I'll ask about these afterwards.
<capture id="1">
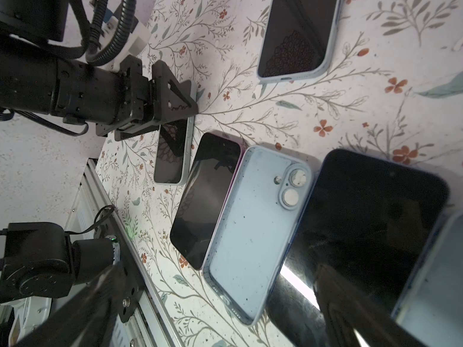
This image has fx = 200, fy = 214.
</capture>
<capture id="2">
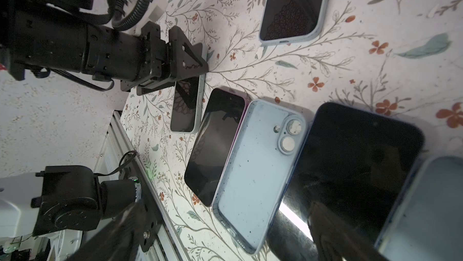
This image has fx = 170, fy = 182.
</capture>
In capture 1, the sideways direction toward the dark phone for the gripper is right.
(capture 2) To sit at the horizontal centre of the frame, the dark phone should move left.
